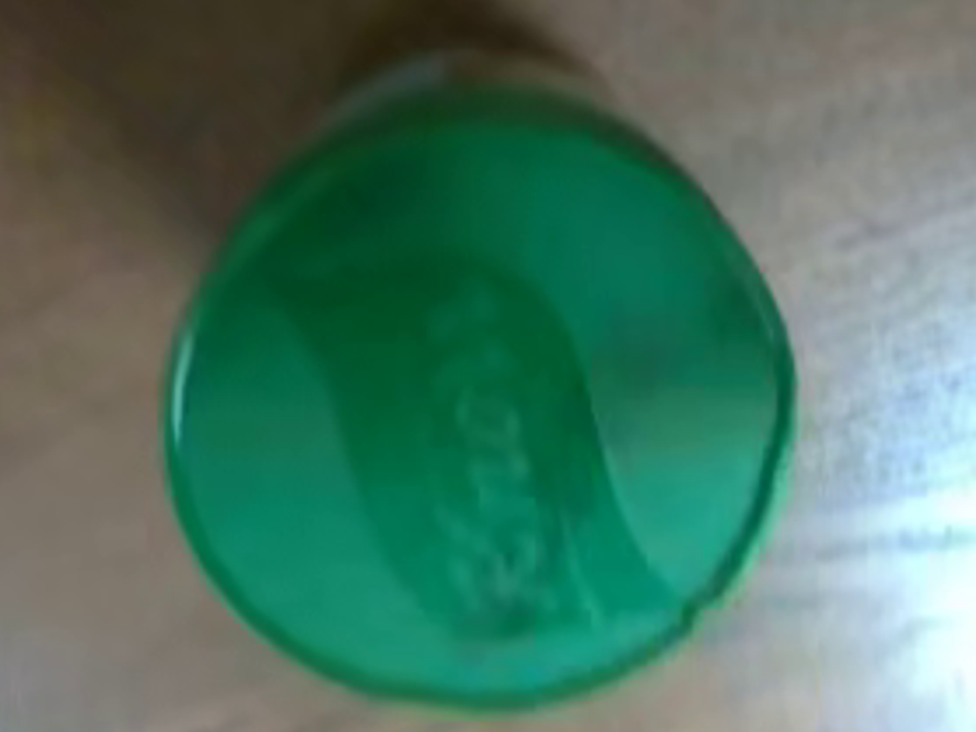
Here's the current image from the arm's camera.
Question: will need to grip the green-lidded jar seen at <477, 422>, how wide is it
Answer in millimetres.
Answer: Approximately 64 millimetres.

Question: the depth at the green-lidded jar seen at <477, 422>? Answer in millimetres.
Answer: 114 millimetres from the camera.

